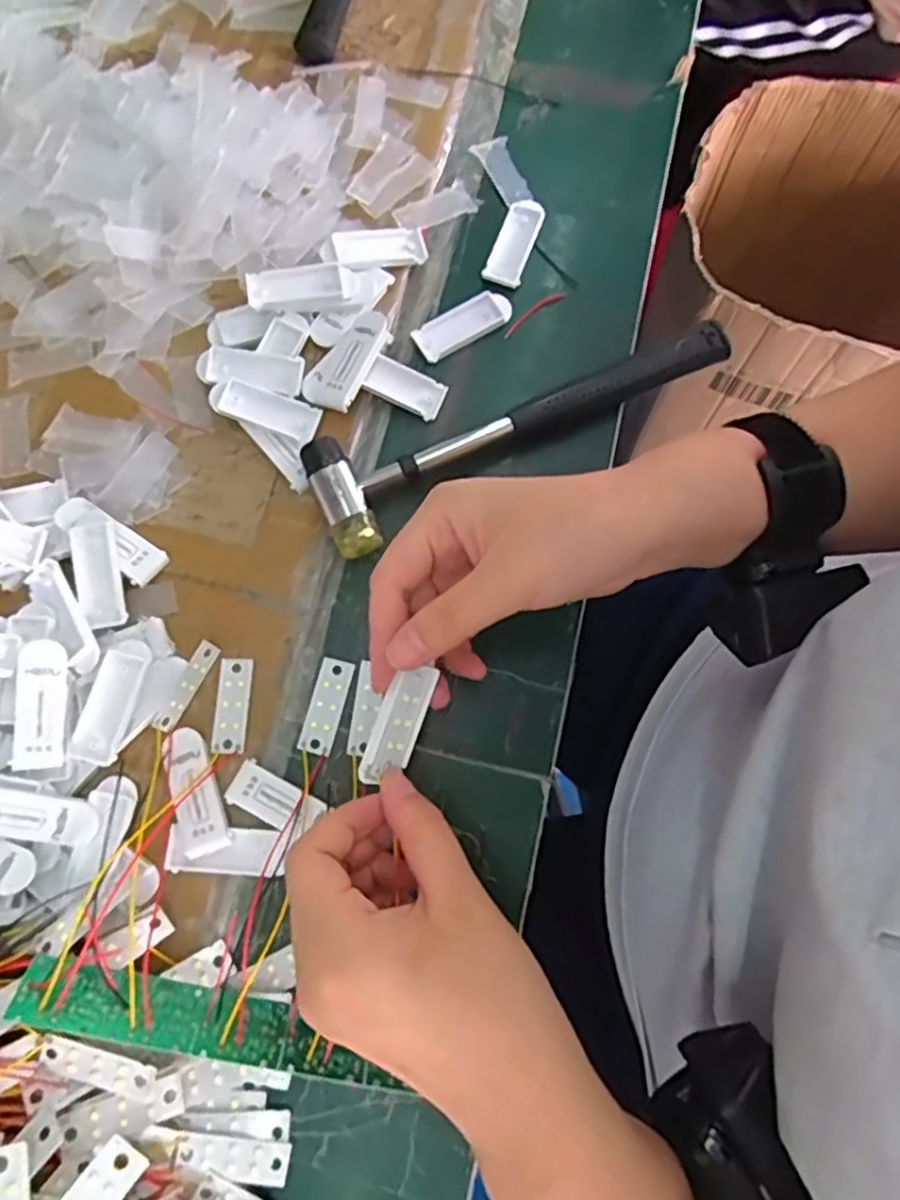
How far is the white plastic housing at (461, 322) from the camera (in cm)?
38.9
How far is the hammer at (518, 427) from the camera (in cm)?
36.6
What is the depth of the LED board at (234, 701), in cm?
33.9
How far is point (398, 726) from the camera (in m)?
0.282
